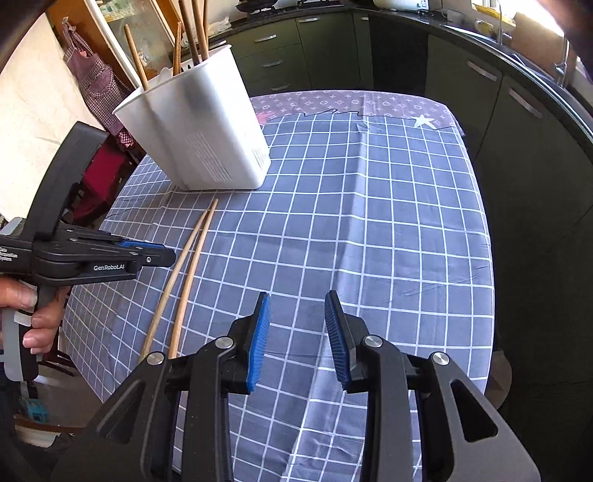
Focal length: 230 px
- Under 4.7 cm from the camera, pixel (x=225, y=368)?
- No
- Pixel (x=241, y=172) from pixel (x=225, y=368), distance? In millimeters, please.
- I get 204 mm.
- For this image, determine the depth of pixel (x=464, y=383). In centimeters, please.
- Its depth is about 4.9 cm.
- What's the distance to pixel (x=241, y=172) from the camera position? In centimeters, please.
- Somewhere near 23.0 cm.
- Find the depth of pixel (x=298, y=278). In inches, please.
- It's about 7.8 in away.
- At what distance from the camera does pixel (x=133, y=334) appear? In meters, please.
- Maybe 0.208 m.
